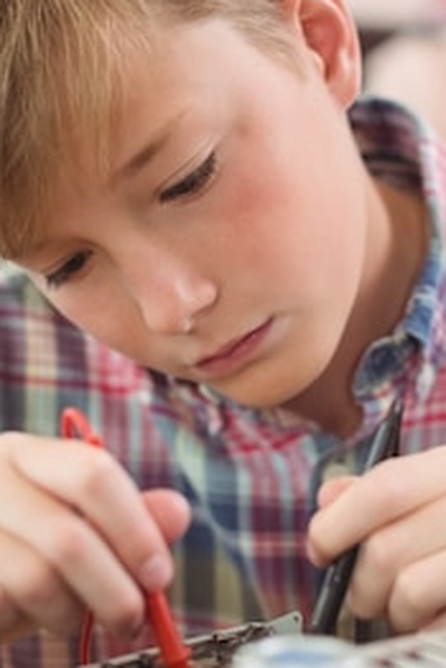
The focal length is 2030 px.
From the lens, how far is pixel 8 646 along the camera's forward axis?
892 mm

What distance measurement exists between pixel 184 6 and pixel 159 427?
292 mm

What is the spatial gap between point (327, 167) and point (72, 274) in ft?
0.47

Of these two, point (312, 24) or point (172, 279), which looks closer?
point (172, 279)

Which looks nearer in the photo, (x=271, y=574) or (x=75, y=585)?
(x=75, y=585)

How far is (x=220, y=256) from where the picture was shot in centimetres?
90

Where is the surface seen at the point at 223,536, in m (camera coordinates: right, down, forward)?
(0.00, 0.11, 1.11)

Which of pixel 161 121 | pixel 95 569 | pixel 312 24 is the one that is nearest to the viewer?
pixel 95 569

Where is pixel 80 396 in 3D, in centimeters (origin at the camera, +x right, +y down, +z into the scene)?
(-8, 4, 117)

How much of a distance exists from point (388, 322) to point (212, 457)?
0.13 metres

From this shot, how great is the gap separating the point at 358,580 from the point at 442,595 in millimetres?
37

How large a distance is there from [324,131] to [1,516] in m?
0.33

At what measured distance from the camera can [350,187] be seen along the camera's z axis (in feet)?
3.35

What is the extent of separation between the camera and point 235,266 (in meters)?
0.92

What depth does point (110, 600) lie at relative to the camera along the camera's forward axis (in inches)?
28.9

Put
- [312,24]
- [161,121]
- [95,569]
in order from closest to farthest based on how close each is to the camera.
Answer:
[95,569]
[161,121]
[312,24]

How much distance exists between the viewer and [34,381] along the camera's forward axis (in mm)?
1179

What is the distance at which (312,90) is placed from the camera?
3.32 feet

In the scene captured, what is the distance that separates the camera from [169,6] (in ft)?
3.03

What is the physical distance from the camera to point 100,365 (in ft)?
3.83

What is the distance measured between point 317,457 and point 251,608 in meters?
0.09

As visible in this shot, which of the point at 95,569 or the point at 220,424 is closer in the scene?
the point at 95,569

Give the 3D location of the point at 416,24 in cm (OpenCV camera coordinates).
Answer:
(33, -53, 348)
